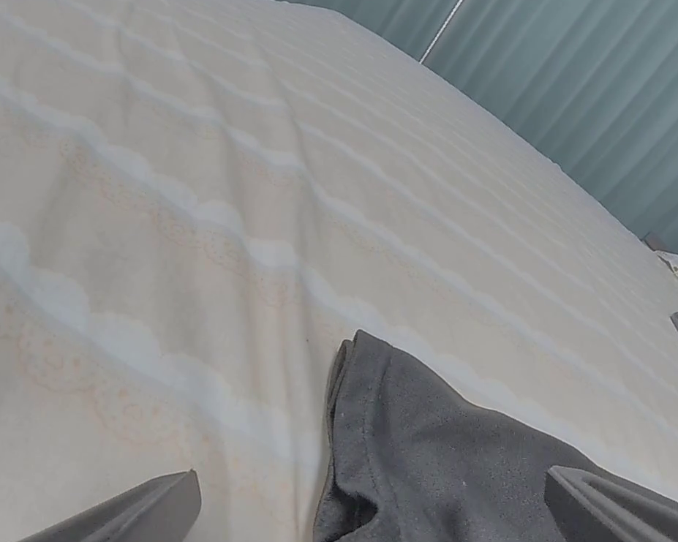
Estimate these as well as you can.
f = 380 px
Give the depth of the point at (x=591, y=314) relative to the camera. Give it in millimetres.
I'd say 342mm.
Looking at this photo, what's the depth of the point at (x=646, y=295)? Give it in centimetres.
57.2cm, roughly.
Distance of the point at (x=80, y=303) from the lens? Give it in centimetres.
Maybe 11.7cm.
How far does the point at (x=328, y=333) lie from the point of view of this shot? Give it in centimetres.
Its depth is about 16.4cm.
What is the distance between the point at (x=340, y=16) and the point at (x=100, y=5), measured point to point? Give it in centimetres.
It comes to 97.1cm.
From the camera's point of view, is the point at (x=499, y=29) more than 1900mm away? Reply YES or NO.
NO
